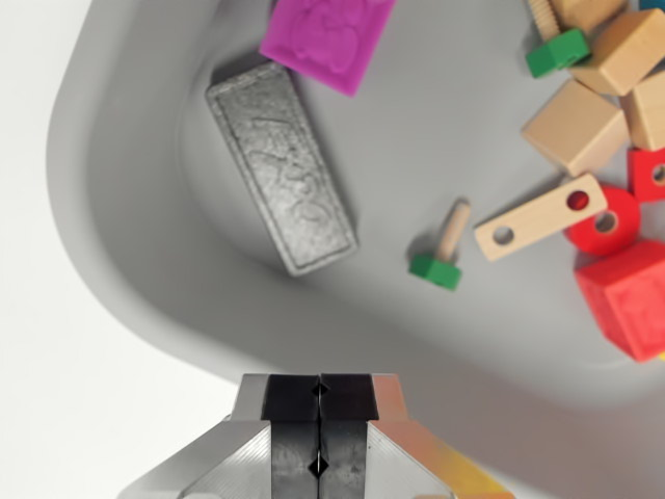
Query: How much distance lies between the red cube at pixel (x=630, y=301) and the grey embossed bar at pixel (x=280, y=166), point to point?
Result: 239 mm
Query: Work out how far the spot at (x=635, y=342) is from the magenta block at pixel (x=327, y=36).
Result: Around 275 mm, point to point.
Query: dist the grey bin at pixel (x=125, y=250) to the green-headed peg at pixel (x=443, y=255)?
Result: It's about 198 mm.
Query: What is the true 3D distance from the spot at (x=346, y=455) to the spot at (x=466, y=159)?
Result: Best guess: 278 mm.
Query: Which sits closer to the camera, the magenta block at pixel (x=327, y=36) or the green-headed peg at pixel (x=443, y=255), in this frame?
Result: It looks like the magenta block is nearer.
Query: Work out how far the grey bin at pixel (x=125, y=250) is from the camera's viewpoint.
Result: I'd estimate 258 mm.
